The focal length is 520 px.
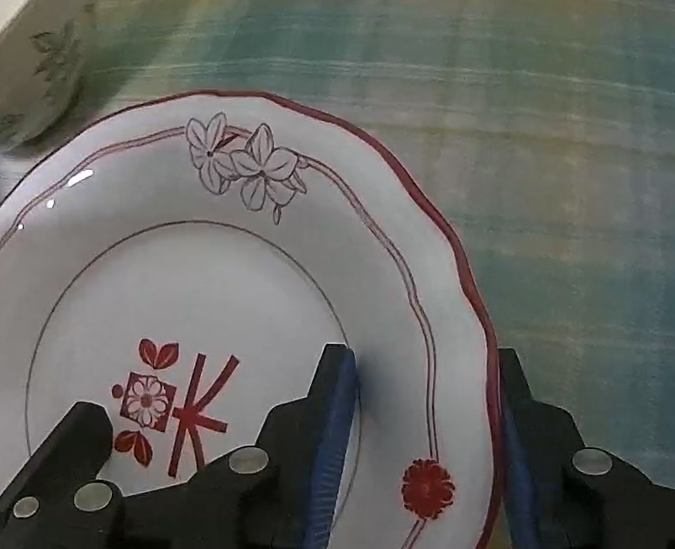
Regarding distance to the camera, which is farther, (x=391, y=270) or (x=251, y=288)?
(x=251, y=288)

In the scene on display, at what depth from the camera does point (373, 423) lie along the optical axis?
0.364 ft

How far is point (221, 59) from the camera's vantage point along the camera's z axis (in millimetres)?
193

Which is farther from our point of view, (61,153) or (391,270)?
(61,153)

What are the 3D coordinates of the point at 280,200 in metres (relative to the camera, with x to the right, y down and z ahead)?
(-0.015, -0.019, 0.132)

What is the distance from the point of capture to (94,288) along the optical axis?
0.15m

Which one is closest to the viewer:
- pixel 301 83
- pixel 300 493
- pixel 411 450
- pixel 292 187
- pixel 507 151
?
pixel 300 493

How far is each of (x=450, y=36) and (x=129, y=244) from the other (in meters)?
0.13

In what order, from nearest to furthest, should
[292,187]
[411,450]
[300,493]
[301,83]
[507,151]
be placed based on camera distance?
[300,493] < [411,450] < [292,187] < [507,151] < [301,83]

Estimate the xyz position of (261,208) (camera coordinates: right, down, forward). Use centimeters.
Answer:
(-2.0, -1.7, 13.6)

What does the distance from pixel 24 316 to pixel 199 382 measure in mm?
69

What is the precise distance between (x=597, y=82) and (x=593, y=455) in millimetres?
131

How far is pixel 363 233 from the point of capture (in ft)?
0.38

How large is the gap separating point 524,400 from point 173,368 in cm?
9.5

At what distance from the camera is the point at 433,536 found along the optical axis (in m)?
0.09

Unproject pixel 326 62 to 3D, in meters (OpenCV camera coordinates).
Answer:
(-0.006, -0.077, 0.179)

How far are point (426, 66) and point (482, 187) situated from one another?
0.172ft

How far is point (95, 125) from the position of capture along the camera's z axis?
148 millimetres

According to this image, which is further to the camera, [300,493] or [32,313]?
[32,313]

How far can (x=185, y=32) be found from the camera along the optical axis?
0.678 feet

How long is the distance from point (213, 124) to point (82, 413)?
8.8 centimetres

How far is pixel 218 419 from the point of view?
5.23 inches

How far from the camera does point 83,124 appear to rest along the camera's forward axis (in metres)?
0.20
